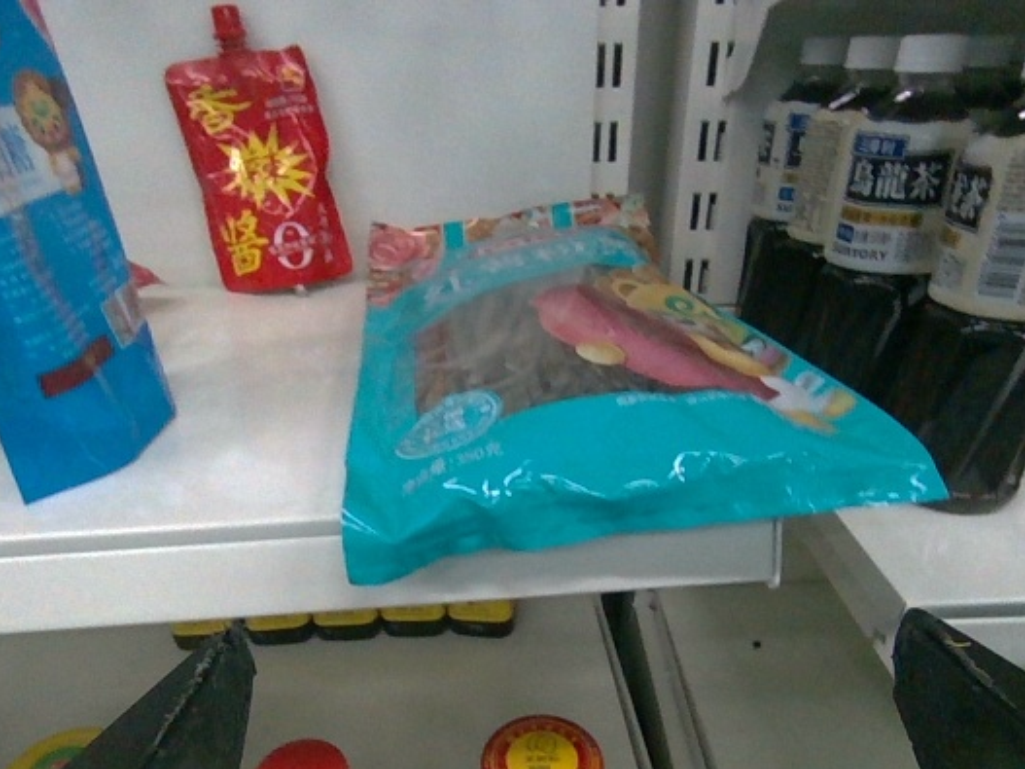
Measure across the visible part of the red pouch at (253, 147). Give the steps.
Actual span ~ 9.2 cm
Opposite edges: (193, 165), (324, 128)
Span in the image = sqrt((324 - 193)**2 + (165 - 128)**2) = 136 px
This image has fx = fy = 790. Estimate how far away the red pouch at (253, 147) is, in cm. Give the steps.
Distance from the camera = focal length * actual span / span in the image = 790 * 9.2 / 136 = 53.4 cm
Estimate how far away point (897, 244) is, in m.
0.399
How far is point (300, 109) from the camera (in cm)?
51.6
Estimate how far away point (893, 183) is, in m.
0.389
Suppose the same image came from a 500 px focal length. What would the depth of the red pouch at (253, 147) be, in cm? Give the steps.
Distance from the camera = focal length * actual span / span in the image = 500 * 9.2 / 136 = 33.8 cm
